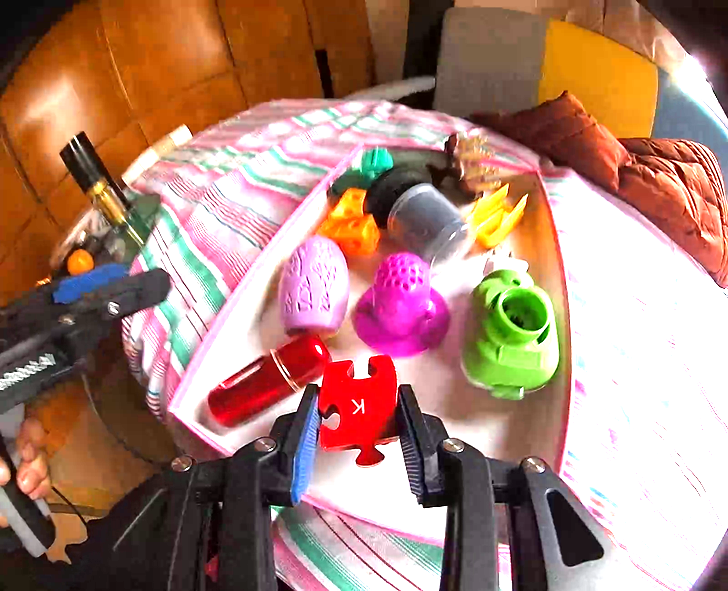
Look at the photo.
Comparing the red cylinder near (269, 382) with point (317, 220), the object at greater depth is point (317, 220).
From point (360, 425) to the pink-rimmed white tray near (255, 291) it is 11.1 centimeters.
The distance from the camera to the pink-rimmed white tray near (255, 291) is 17.0 centimeters.
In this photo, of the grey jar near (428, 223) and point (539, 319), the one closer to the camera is point (539, 319).
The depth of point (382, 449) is 12.8 centimeters.
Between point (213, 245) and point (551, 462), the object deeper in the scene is point (213, 245).
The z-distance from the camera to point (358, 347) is 16.0 centimeters.
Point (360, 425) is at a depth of 10.3 centimeters.
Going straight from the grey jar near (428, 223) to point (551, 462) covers 14.6 centimeters.
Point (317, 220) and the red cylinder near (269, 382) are 14.4 centimeters apart.
